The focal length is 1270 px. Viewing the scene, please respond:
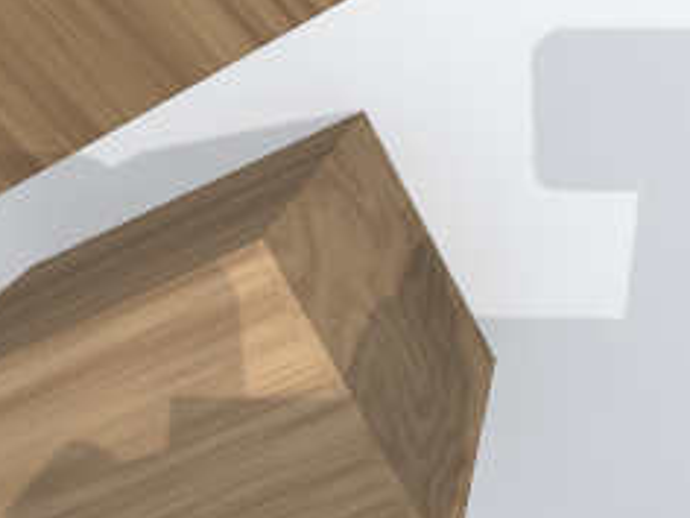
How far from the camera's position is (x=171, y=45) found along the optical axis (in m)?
0.231

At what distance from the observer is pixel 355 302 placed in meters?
0.182

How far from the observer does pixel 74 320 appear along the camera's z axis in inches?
6.83

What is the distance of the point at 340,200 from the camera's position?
194 mm

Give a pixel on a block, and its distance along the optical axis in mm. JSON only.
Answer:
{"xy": [191, 428], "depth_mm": 171}
